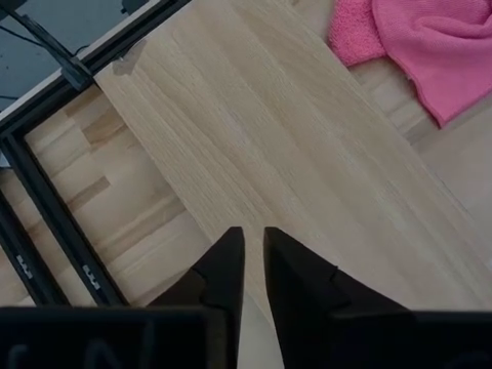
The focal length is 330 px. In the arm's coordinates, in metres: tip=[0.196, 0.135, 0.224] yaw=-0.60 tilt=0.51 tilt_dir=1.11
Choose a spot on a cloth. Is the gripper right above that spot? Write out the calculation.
Cloth: at (461, 44)
Going straight down, the gripper lands at: (253, 241)
Offset right in the picture ≈ 0.203 m
Offset up in the picture ≈ 0.186 m
Picture right, in the arm's axes = (cos(yaw), sin(yaw)) = (cos(-0.60), sin(-0.60)) = (0.825, -0.565)
Picture up, in the arm's axes = (-sin(yaw), cos(yaw)) = (0.565, 0.825)
Move = offset right · picture right + offset up · picture up = 0.203 · (0.825, -0.565) + 0.186 · (0.565, 0.825) = (0.273, 0.039) m
New position = tip + move = (0.196, 0.135) + (0.273, 0.039) = (0.469, 0.174) m
Distance to move = √(0.273² + 0.039²) = 0.276 m
Lined up (within 0.02 m)? 0.276 ≥ 0.02, so no
